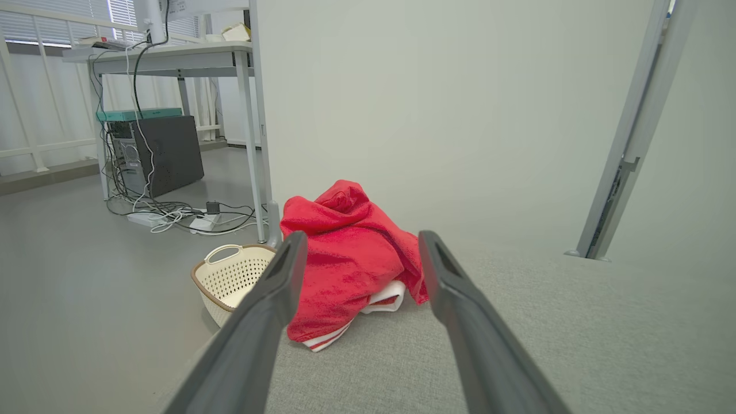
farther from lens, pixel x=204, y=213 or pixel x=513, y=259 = pixel x=204, y=213
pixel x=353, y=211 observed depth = 36 centimeters
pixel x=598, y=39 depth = 60 centimeters
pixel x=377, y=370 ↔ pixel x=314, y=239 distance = 16 centimeters
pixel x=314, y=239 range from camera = 33 centimeters
